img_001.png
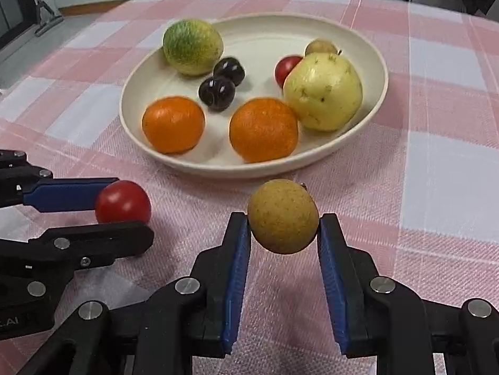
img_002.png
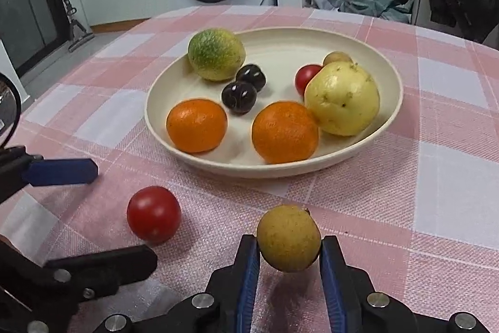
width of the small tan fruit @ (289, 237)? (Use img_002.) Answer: 1.0 inches.
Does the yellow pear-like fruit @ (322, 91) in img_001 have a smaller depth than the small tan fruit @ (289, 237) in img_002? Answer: No.
